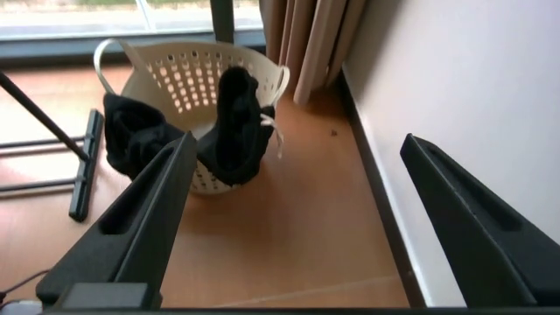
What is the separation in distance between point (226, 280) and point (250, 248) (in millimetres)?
116

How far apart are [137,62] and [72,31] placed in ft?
2.66

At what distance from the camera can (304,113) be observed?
45.42 inches

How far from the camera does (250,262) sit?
876 mm

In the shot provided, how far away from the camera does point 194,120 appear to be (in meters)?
1.02

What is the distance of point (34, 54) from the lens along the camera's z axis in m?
1.24

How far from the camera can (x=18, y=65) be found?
1.24 meters

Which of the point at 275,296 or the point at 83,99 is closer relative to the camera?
the point at 275,296

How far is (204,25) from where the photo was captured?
1.40 m

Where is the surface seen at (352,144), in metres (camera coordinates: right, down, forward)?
(0.285, -0.051, 1.099)

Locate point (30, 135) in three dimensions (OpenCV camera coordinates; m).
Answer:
(-0.979, -0.090, 1.103)

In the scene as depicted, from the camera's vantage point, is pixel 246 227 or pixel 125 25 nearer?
pixel 246 227

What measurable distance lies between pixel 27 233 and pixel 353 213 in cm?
109.3

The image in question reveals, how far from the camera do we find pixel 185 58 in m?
0.86

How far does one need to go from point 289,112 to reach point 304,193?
34.9cm

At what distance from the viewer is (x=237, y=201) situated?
3.152 ft

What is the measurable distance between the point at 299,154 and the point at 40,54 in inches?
48.53

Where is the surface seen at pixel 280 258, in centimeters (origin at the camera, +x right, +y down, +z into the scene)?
(0.6, 31.6, 89.1)

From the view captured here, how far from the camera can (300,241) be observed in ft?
3.03

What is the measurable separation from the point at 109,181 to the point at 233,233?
0.51 metres
